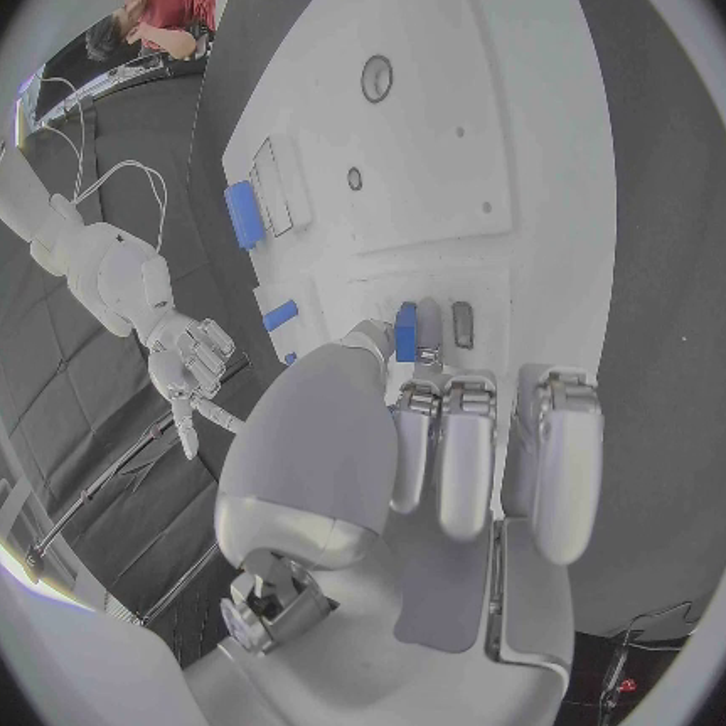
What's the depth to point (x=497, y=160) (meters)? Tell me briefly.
By my estimate, point (x=497, y=160) is 0.075 metres from the camera.
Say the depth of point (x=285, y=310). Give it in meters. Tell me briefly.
By my estimate, point (x=285, y=310) is 0.233 metres from the camera.
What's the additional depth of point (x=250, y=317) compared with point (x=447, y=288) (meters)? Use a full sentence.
Compared with point (x=447, y=288), point (x=250, y=317) is farther from the lens by 0.324 metres.
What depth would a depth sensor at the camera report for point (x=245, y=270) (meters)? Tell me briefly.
Looking through the camera, point (x=245, y=270) is about 0.363 metres away.
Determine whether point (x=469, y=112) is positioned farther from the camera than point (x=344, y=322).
no
